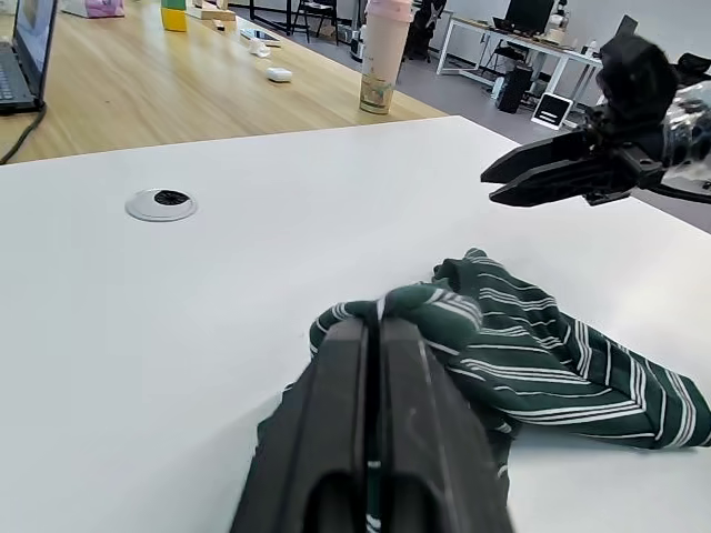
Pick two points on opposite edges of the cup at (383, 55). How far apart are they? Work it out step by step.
Actual size ≈ 7.3 cm
Opposite edges: (362, 53), (401, 58)
Size in the image = √((401 - 362)² + (58 - 53)²) = 39 px
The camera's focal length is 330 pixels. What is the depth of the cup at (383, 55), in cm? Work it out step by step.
Distance = focal length × actual size / size in the image = 330 × 7.3 / 39 = 61.8 cm
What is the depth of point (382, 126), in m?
0.595
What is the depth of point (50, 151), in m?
0.358
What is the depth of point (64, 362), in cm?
19.9
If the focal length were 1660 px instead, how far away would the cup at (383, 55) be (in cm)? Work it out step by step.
Distance = focal length × actual size / size in the image = 1660 × 7.3 / 39 = 310.7 cm
